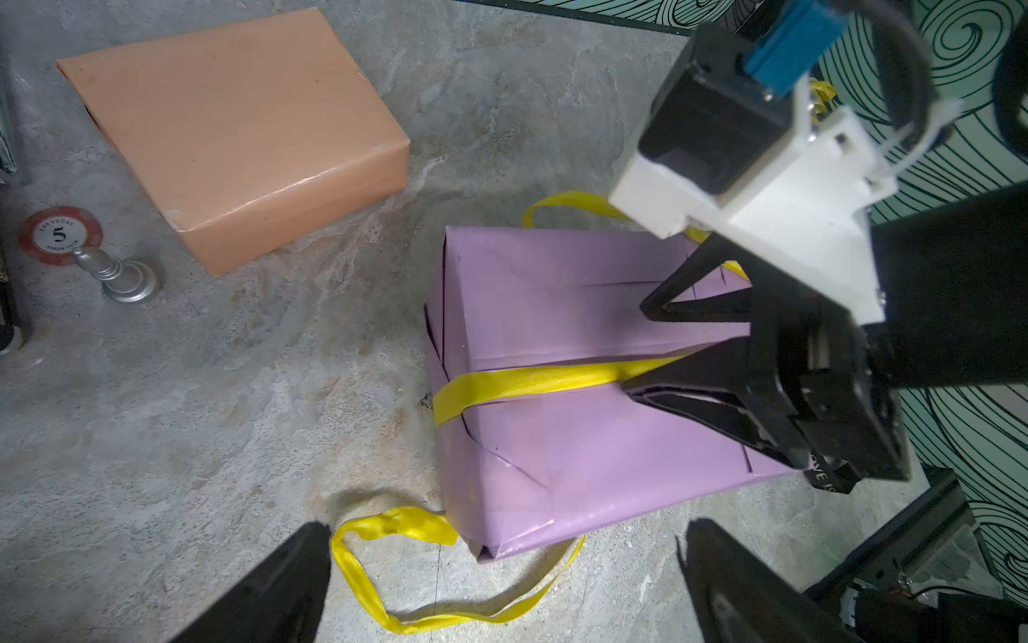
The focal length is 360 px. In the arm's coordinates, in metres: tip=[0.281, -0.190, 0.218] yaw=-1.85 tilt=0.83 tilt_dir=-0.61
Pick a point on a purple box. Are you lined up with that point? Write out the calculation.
Purple box: pixel (558, 465)
Spot straight below the gripper: (418, 476)
Offset right in the image ≈ 0.055 m
Offset up in the image ≈ 0.012 m
Image right, in the arm's axes = (cos(yaw), sin(yaw)) = (cos(-1.85), sin(-1.85)) = (-0.276, -0.961)
Image up, in the arm's axes = (-sin(yaw), cos(yaw)) = (0.961, -0.276)
Move = offset right · image right + offset up · image up = 0.055 · (-0.276, -0.961) + 0.012 · (0.961, -0.276) = (-0.004, -0.056) m
Target = tip + move = (0.281, -0.190) + (-0.004, -0.056) = (0.277, -0.246) m
Length of the move = √((-0.004)² + (-0.056)²) = 0.056 m
Lined up (within 0.02 m)? 0.056 ≥ 0.02, so no
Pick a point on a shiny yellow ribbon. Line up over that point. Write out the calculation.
Shiny yellow ribbon: pixel (408, 521)
Spot straight below the gripper: (418, 476)
Offset right in the image ≈ -0.007 m
Offset up in the image ≈ -0.026 m
Image right, in the arm's axes = (cos(yaw), sin(yaw)) = (cos(-1.85), sin(-1.85)) = (-0.276, -0.961)
Image up, in the arm's axes = (-sin(yaw), cos(yaw)) = (0.961, -0.276)
Move = offset right · image right + offset up · image up = -0.007 · (-0.276, -0.961) + (-0.026) · (0.961, -0.276) = (-0.023, 0.014) m
Target = tip + move = (0.281, -0.190) + (-0.023, 0.014) = (0.258, -0.176) m
Length of the move = √((-0.023)² + 0.014²) = 0.027 m
Lined up before moving (within 0.02 m)? 0.027 ≥ 0.02, so no
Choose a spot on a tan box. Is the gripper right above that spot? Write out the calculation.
Tan box: pixel (251, 128)
Spot straight below the gripper: (418, 476)
Offset right in the image ≈ -0.134 m
Offset up in the image ≈ 0.216 m
Image right, in the arm's axes = (cos(yaw), sin(yaw)) = (cos(-1.85), sin(-1.85)) = (-0.276, -0.961)
Image up, in the arm's axes = (-sin(yaw), cos(yaw)) = (0.961, -0.276)
Move = offset right · image right + offset up · image up = -0.134 · (-0.276, -0.961) + 0.216 · (0.961, -0.276) = (0.245, 0.069) m
Target = tip + move = (0.281, -0.190) + (0.245, 0.069) = (0.526, -0.121) m
Length of the move = √(0.245² + 0.069²) = 0.255 m
Lined up (within 0.02 m)? 0.255 ≥ 0.02, so no
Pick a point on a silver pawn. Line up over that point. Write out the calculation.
Silver pawn: pixel (130, 282)
Spot straight below the gripper: (418, 476)
Offset right in the image ≈ -0.196 m
Offset up in the image ≈ 0.118 m
Image right, in the arm's axes = (cos(yaw), sin(yaw)) = (cos(-1.85), sin(-1.85)) = (-0.276, -0.961)
Image up, in the arm's axes = (-sin(yaw), cos(yaw)) = (0.961, -0.276)
Move = offset right · image right + offset up · image up = -0.196 · (-0.276, -0.961) + 0.118 · (0.961, -0.276) = (0.167, 0.156) m
Target = tip + move = (0.281, -0.190) + (0.167, 0.156) = (0.448, -0.034) m
Length of the move = √(0.167² + 0.156²) = 0.229 m
Lined up before moving (within 0.02 m)? 0.229 ≥ 0.02, so no
